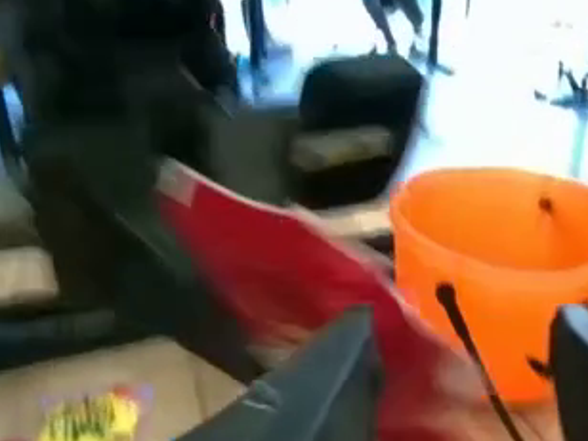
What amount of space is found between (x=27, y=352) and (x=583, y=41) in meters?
4.399

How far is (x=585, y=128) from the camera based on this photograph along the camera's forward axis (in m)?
3.382

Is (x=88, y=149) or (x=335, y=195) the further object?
(x=335, y=195)

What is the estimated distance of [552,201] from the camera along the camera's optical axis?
0.485 m

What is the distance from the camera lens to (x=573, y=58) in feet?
13.228

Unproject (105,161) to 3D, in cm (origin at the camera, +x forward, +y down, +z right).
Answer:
(17.5, -1.5, -4.7)

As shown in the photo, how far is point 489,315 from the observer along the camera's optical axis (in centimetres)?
37.5

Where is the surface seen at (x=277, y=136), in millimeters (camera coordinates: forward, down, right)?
(196, -26, -4)

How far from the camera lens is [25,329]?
1.699ft

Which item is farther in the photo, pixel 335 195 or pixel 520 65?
pixel 520 65

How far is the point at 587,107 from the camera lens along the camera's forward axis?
369.2cm

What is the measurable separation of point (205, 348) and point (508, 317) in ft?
0.867

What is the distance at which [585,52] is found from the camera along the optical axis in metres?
4.011

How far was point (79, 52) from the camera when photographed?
0.645ft

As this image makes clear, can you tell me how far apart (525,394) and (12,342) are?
0.379 metres

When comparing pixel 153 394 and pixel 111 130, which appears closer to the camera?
pixel 111 130

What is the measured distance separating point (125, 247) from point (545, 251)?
0.410m

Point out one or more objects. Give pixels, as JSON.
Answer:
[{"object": "packet", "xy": [315, 304]}]
